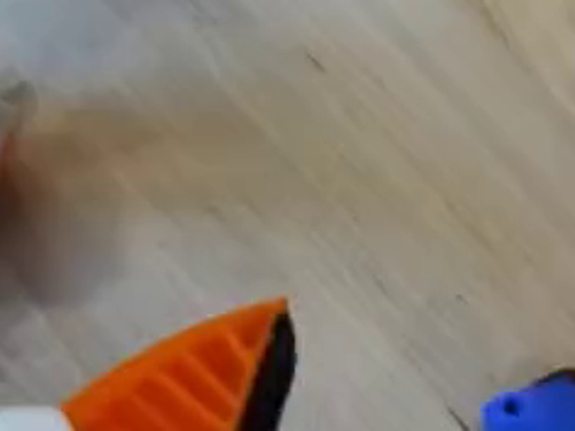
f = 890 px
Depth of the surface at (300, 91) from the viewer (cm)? 38.7 cm
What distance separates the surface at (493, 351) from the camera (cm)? 33.9 cm
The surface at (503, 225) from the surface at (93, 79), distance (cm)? 17.3 cm
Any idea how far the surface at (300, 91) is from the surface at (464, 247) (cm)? 9.6 cm
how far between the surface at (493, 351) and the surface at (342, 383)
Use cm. 6.1 cm
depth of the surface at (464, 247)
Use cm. 35.9 cm
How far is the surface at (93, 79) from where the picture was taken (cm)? 38.0 cm
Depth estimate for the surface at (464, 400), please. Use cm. 32.9 cm
